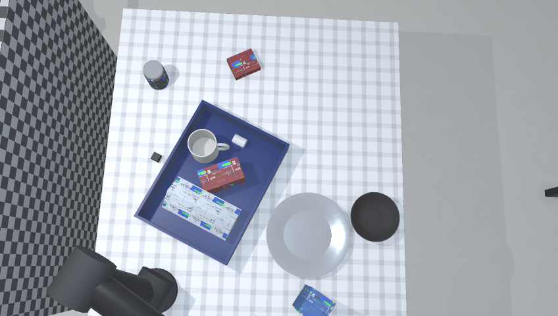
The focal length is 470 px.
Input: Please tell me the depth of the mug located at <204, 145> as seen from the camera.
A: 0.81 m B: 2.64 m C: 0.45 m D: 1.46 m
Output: D
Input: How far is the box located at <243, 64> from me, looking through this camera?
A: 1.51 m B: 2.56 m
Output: A
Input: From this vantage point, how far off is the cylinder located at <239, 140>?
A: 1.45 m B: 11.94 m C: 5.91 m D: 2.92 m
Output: A
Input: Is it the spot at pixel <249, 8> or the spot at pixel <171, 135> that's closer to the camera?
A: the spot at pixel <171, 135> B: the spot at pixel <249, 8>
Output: A
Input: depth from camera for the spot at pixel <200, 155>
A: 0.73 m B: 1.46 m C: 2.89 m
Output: B
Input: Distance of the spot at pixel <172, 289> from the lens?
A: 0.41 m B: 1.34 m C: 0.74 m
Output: B
